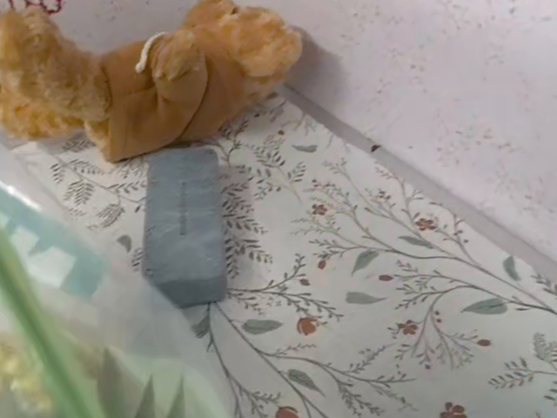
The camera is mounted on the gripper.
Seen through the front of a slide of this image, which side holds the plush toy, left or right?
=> left
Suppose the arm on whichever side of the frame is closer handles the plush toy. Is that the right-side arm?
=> no
